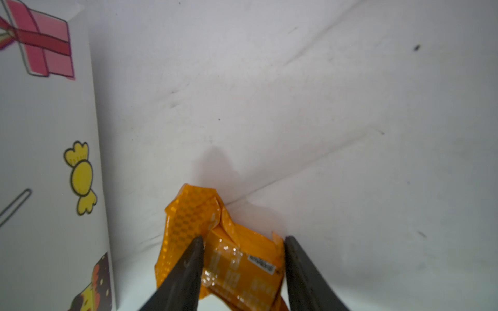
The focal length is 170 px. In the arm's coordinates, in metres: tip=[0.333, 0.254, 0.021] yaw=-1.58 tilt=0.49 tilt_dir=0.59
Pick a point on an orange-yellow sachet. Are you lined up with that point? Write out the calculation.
Orange-yellow sachet: pixel (244, 260)
Going straight down, the gripper lands at: (240, 246)
Offset right in the picture: about 0.005 m
Offset up in the picture: about 0.000 m
Picture right, in the arm's axes = (cos(yaw), sin(yaw)) = (cos(-1.58), sin(-1.58)) = (-0.009, -1.000)
Picture up, in the arm's axes = (-sin(yaw), cos(yaw)) = (1.000, -0.009)
Move = offset right * picture right + offset up * picture up = 0.005 * (-0.009, -1.000) + 0.000 * (1.000, -0.009) = (0.000, -0.005) m
New position = tip + move = (0.333, 0.254) + (0.000, -0.005) = (0.333, 0.249) m
Length of the move = sqrt(0.000^2 + (-0.005)^2) = 0.005 m
Lined up (within 0.02 m)? 0.005 < 0.02, so yes
